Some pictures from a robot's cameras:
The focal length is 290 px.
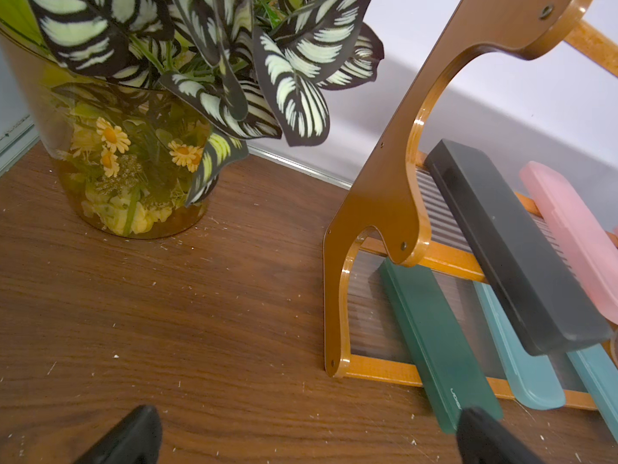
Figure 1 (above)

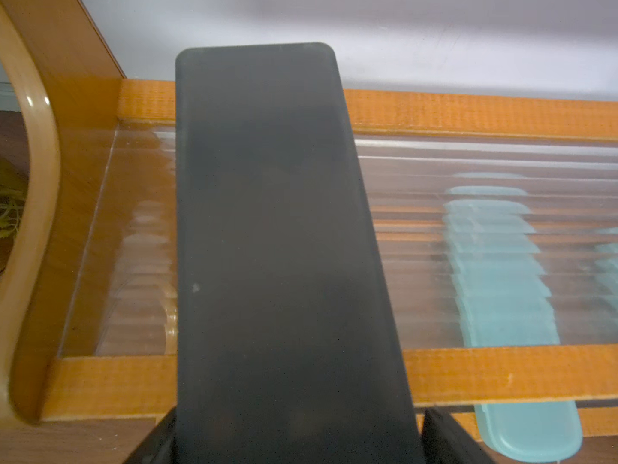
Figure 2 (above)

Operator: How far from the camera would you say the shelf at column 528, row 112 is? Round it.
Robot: The shelf at column 528, row 112 is at a depth of 6 inches.
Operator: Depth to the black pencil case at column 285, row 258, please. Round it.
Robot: Seen from the camera, the black pencil case at column 285, row 258 lies at a depth of 4 inches.
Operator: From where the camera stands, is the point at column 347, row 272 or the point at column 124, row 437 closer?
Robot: Between the point at column 124, row 437 and the point at column 347, row 272, the nearer to the camera turns out to be the point at column 347, row 272.
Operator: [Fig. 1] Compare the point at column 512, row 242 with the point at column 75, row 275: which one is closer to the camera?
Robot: Between the point at column 512, row 242 and the point at column 75, row 275, the one closer to the camera is the point at column 512, row 242.
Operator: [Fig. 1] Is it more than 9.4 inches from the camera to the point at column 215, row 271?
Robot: Yes.
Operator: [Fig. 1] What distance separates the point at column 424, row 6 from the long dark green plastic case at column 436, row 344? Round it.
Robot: Going straight from the point at column 424, row 6 to the long dark green plastic case at column 436, row 344 covers 15 inches.
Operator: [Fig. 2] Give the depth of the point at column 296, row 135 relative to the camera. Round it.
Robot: The estimated depth of the point at column 296, row 135 from the camera is 4 inches.
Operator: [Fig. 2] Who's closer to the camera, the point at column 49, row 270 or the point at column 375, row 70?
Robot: Of the point at column 49, row 270 and the point at column 375, row 70, the one in front from the camera's view is the point at column 49, row 270.
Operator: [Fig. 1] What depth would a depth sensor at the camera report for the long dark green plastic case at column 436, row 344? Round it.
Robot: Along the camera's viewing axis, the long dark green plastic case at column 436, row 344 is 12 inches out.
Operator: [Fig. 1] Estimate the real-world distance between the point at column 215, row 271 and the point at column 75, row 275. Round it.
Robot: The point at column 215, row 271 and the point at column 75, row 275 sit about 5 inches from each other.
